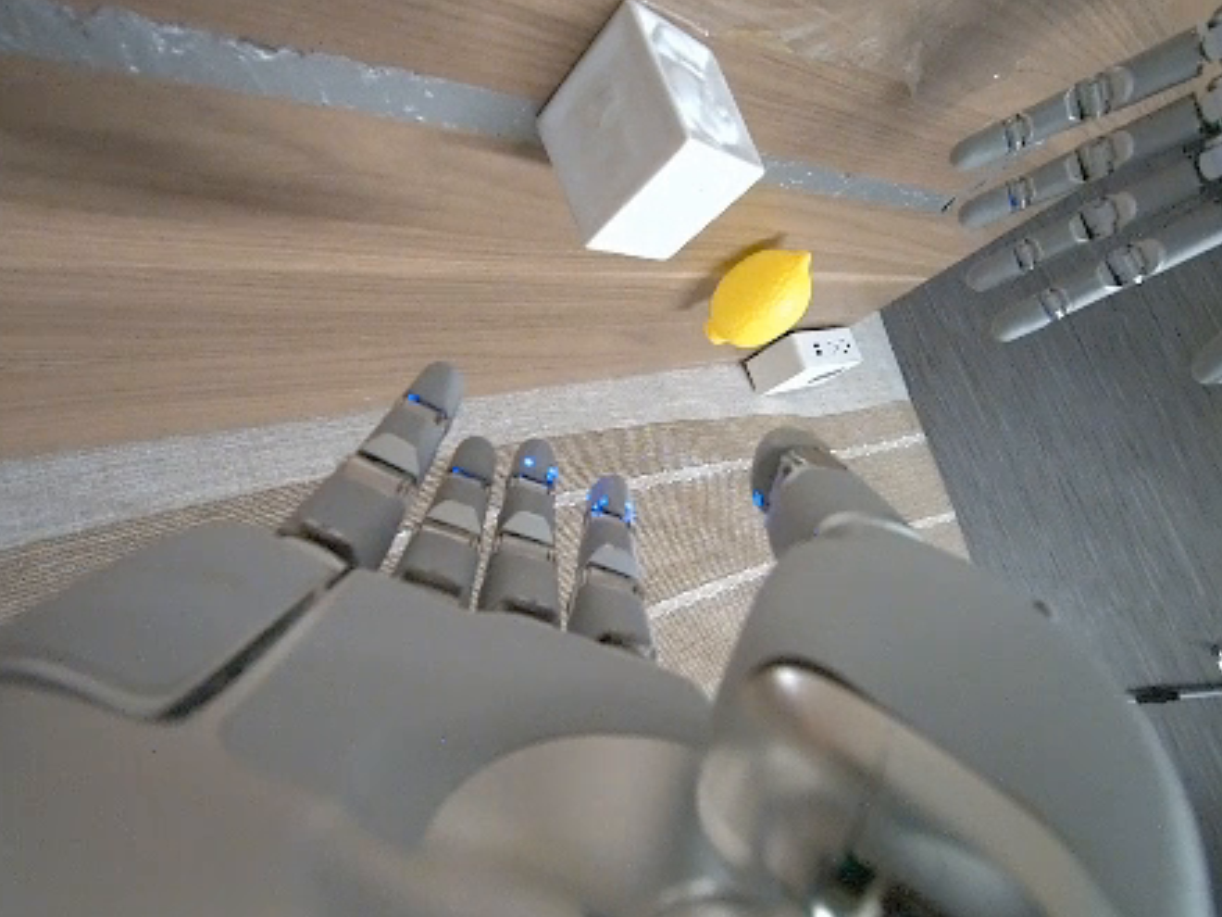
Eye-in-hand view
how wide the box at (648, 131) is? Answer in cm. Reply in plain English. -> The estimated width of the box at (648, 131) is 6.9 cm.
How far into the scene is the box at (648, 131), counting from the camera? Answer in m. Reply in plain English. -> The z-distance from the camera to the box at (648, 131) is 0.206 m.
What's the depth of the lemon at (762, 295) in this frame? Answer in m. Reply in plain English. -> The estimated depth of the lemon at (762, 295) from the camera is 0.432 m.
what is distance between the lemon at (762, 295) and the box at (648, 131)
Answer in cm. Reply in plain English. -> The 3D distance between the lemon at (762, 295) and the box at (648, 131) comes to 25.1 cm.
